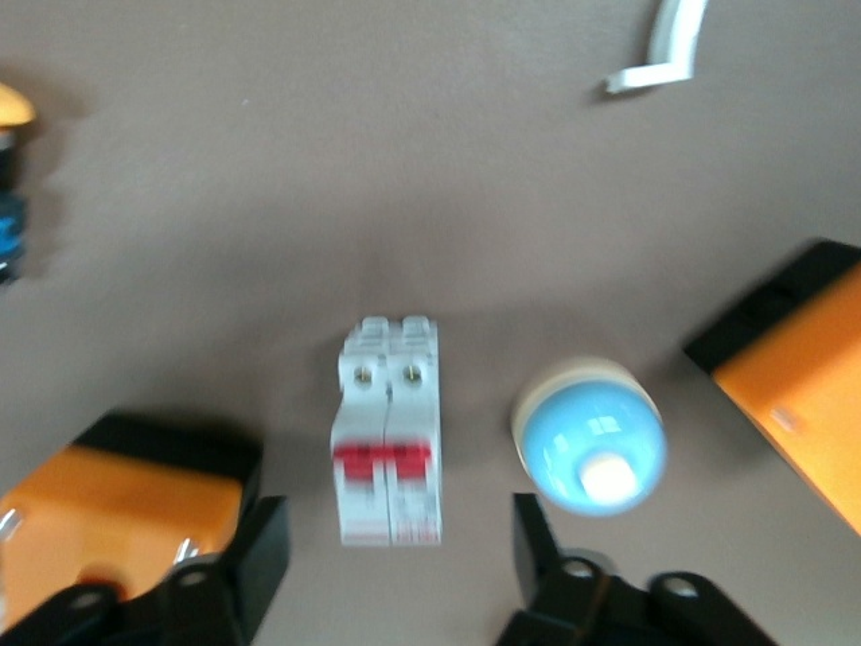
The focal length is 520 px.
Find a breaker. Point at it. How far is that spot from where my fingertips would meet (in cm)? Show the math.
Where the fingertips would meet: pixel (399, 514), depth ≈ 16.4 cm
Breaker: pixel (386, 460), depth ≈ 17.0 cm
Forward = object depth - fingertip depth = 17.0 - 16.4 = 0.6 cm
Right of the fingertips ≈ -0.5 cm
Down from the fingertips ≈ -1.5 cm
Total distance = √(forward² + right² + down²) = √(0.6² + (-0.5)² + (-1.5)²) = 1.7 cm
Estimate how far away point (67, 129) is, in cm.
20.1
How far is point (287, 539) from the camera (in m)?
0.15
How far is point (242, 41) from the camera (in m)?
0.19
